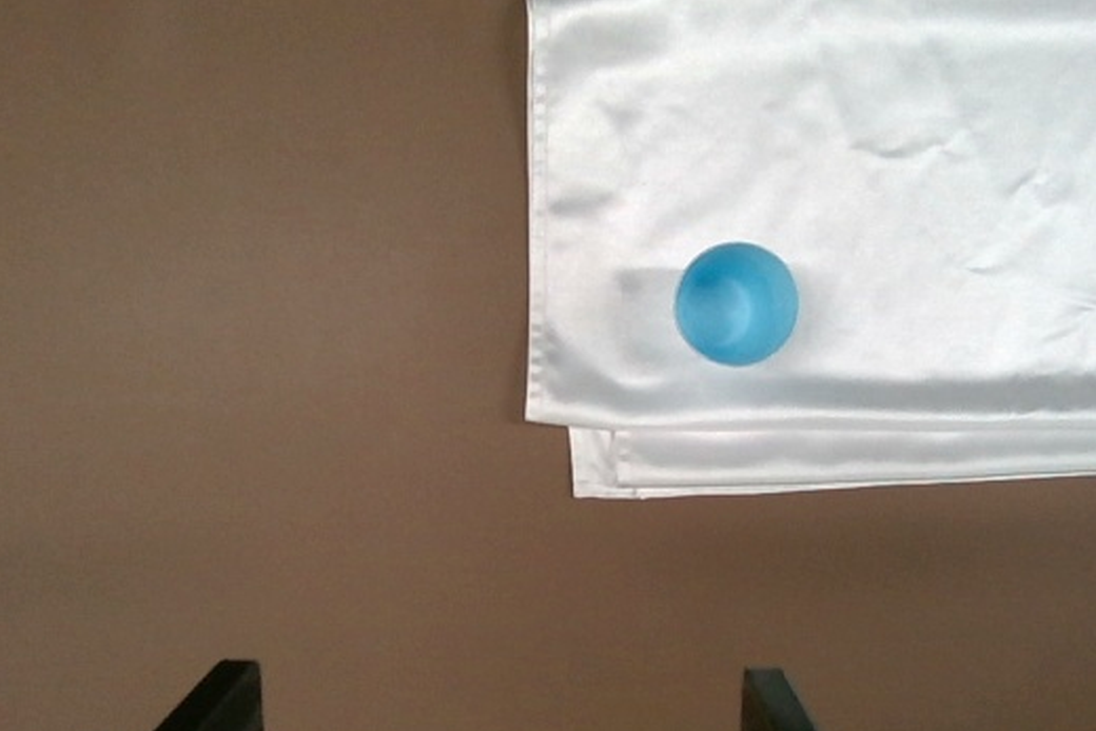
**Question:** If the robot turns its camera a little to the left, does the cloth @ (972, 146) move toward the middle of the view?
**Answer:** no

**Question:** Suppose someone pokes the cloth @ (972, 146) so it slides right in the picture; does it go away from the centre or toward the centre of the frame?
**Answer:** away from the centre

